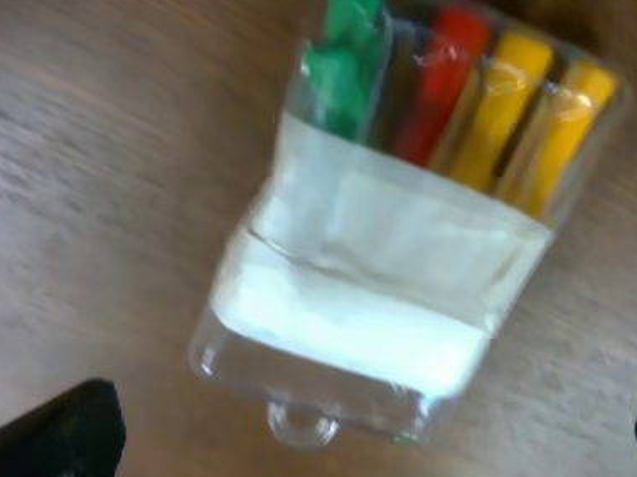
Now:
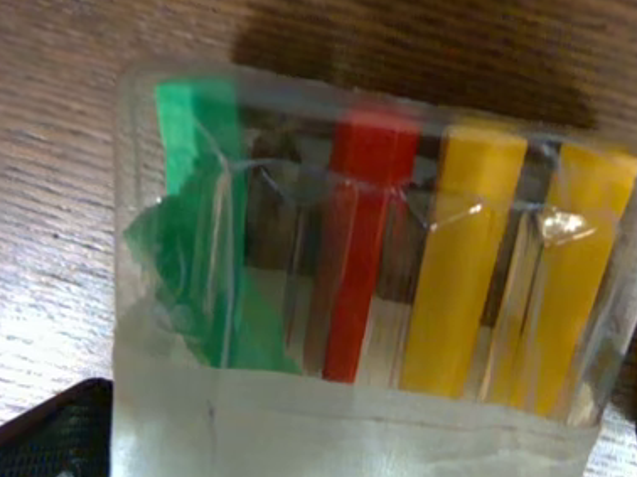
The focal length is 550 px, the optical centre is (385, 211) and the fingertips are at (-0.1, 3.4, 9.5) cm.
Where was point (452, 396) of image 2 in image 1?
[479, 192]
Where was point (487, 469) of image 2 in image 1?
[488, 239]
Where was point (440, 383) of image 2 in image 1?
[473, 182]
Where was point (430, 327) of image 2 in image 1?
[474, 146]
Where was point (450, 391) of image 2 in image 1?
[478, 188]
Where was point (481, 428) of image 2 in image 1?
[491, 215]
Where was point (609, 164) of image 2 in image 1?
[602, 73]
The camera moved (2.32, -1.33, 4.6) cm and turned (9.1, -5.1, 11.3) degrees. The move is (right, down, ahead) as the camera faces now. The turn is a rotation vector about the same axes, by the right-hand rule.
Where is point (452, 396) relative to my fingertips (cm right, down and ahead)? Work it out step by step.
In image 1: (479, 192)
Lens distortion: small
With the camera's turn undone = (479, 192) rotated by (-9.1, 5.1, -11.3) degrees = (534, 256)
Shift in y = 256 - 396 = -140 px
Pixels from centre = 256 - 211 = 45 px
Depth = (focal length * move down - pixels from centre * move ahead) / shift = (550 * (-1.33) - 45 * 4.6) / (-140) = (-731.5 - 207) / (-140) = -938.5 / (-140) = 6.7 cm
Right of the camera = (x - centre x) * depth / focal length = (452 - 385) * 6.7 / 550 = 0.8 cm
Down from the camera = (y - centre y) * depth / focal length = (396 - 211) * 6.7 / 550 = 2.3 cm
From the fingertips = (right, down, depth) - fingertips = (0.8, 2.3, 6.7) - (-0.1, 3.4, 9.5) = (0.9, -1.1, -2.8) cm
Between the fingers? no
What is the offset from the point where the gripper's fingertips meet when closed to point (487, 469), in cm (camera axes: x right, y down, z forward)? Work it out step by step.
In image 1: (488, 239)
Lens distortion: small
With the camera's turn undone = (488, 239) rotated by (-9.1, 5.1, -11.3) degrees = (554, 302)
Shift in y = 302 - 469 = -167 px
Pixels from centre = 302 - 211 = 91 px
Depth = (focal length * move down - pixels from centre * move ahead) / shift = (550 * (-1.33) - 91 * 4.6) / (-167) = (-731.5 - 418.6) / (-167) = -1150.1 / (-167) = 6.9 cm
Right of the camera = (x - centre x) * depth / focal length = (487 - 385) * 6.9 / 550 = 1.3 cm
Down from the camera = (y - centre y) * depth / focal length = (469 - 211) * 6.9 / 550 = 3.2 cm
From the fingertips = (right, down, depth) - fingertips = (1.3, 3.2, 6.9) - (-0.1, 3.4, 9.5) = (1.4, -0.2, -2.6) cm
Between the fingers? maybe
